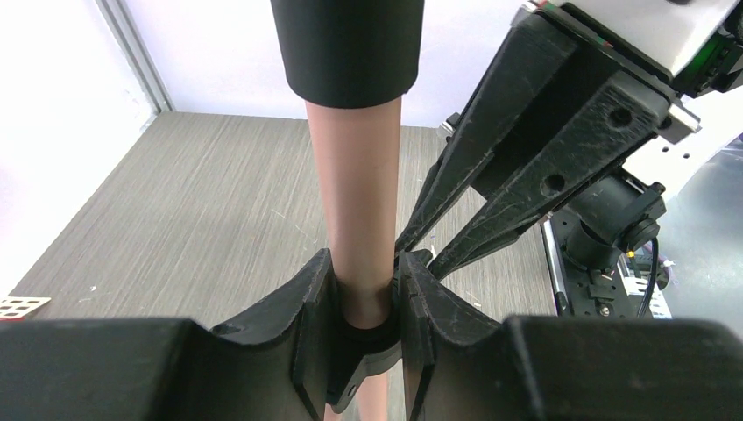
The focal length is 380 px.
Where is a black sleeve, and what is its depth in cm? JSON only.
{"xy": [349, 39], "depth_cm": 6.5}
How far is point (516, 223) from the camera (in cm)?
16.0
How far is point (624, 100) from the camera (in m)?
0.128
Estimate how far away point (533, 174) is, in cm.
15.3
